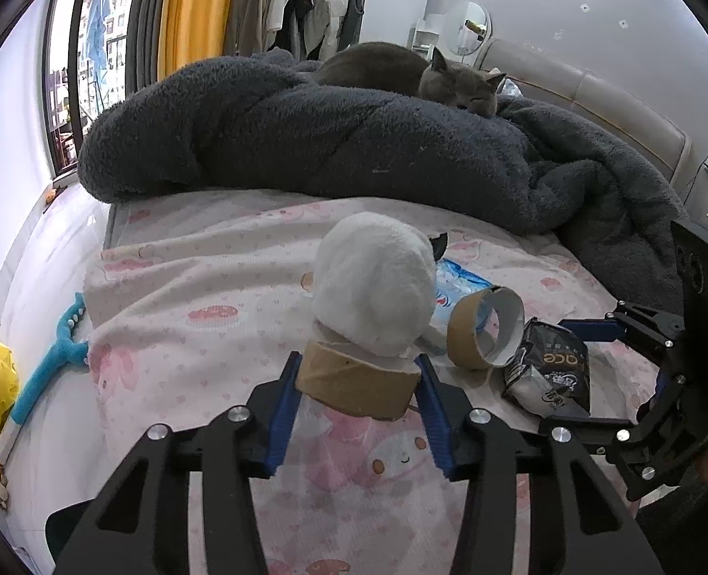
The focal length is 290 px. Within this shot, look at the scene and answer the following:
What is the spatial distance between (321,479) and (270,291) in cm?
10.9

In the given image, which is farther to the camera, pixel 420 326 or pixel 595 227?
pixel 595 227

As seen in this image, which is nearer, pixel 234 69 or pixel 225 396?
pixel 225 396

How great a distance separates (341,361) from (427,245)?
66 mm

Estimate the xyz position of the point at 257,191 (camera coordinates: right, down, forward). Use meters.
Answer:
(-0.096, -0.095, 0.264)

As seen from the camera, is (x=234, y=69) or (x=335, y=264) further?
(x=234, y=69)

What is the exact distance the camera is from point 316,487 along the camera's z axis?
9.4 cm

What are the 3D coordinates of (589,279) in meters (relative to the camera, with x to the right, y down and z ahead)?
(0.274, -0.009, 0.255)

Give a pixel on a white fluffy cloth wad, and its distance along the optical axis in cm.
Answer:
[375, 286], 11.9 cm

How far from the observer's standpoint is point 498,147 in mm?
267

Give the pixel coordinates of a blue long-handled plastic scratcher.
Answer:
[51, 356]

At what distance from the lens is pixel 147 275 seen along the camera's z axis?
15.4cm

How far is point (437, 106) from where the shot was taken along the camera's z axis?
0.27m

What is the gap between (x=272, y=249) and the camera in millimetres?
194

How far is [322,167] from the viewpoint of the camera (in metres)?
0.26

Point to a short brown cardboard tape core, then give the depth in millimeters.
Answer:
(356, 384), 87 millimeters

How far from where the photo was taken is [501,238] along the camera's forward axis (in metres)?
0.29

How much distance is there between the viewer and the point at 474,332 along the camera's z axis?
13.1 centimetres

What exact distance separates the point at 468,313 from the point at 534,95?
6.224ft

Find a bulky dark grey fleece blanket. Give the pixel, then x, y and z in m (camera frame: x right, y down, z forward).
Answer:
(314,136), at (-0.038, -0.143, 0.246)

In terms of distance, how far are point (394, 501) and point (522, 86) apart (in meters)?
2.05

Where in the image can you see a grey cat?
(459, 87)
